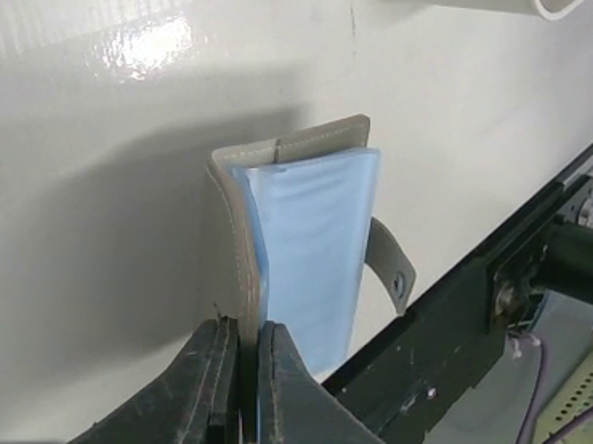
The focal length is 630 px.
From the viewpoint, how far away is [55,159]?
0.192 meters

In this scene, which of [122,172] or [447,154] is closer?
[122,172]

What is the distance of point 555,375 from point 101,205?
696mm

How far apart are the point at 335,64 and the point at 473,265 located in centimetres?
23.8

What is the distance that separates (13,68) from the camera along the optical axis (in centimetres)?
17.5

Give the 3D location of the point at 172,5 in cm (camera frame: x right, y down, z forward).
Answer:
(-4.1, -7.1, 20.9)

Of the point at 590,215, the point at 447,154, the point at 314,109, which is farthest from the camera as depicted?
the point at 590,215

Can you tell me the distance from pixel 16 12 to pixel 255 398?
0.413 ft

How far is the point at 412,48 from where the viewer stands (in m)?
0.322

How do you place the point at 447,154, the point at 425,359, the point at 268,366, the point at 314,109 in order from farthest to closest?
1. the point at 425,359
2. the point at 447,154
3. the point at 314,109
4. the point at 268,366

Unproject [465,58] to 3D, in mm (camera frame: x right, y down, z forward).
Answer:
(96, -93, 367)

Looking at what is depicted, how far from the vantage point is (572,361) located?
31.51 inches

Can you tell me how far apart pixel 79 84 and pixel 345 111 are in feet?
0.451

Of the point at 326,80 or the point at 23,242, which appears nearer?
the point at 23,242

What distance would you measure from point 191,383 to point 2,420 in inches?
5.50

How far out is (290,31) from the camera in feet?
0.833

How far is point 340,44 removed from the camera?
28.0 cm

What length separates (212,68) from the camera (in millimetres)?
229

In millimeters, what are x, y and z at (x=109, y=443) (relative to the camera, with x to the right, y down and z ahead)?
(-23, 27, 74)

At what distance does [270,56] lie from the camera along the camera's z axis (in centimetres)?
24.9

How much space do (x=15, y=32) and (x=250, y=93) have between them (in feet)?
0.313

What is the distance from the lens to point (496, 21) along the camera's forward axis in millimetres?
381

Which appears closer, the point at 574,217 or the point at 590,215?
the point at 574,217
